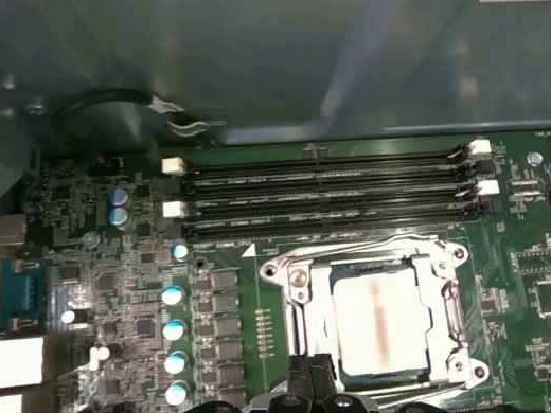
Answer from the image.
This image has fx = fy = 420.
[request] The green motherboard @ [234, 297] is how far from the camera (cm)?
[reply] The depth at the green motherboard @ [234, 297] is 19.1 centimeters.
[request] Estimate the camera's range to pixel [225, 362]. In cm, please.
[reply] The z-distance from the camera to pixel [225, 362] is 18.8 centimeters.
[request] Let me check the distance from pixel [42, 391] to the green motherboard @ [234, 297]. In cm, please.
[reply] distance from pixel [42, 391] to the green motherboard @ [234, 297] is roughly 8.6 centimeters
[request] What's the z-distance of pixel [42, 391] from the camera (cm)?
[reply] The depth of pixel [42, 391] is 17.1 centimeters.
[request] Could you check which is nearer to the camera, pixel [508, 31] or pixel [458, 371]?
[reply] From the camera's viewpoint, the closer of pixel [508, 31] and pixel [458, 371] is pixel [508, 31].
[request] Are the camera and pixel [504, 363] more than 50 centimeters apart?
[reply] No.
[request] What's the range from the camera to pixel [394, 227] (cm)?
[reply] The estimated depth of pixel [394, 227] from the camera is 20.7 centimeters.
[request] camera to pixel [107, 187] distance pls
In cm, please.
[reply] The range from the camera to pixel [107, 187] is 20.3 centimeters.
